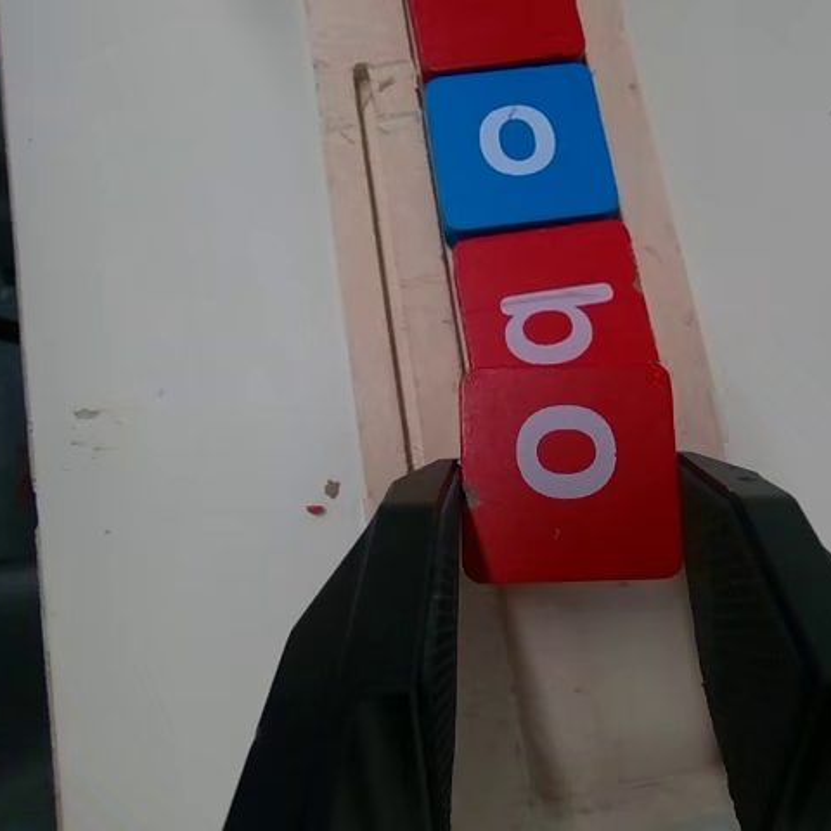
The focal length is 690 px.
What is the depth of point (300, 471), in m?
0.123
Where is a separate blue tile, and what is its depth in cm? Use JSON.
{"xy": [539, 172], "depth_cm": 12.2}
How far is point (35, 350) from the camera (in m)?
0.125
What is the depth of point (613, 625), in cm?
11.5
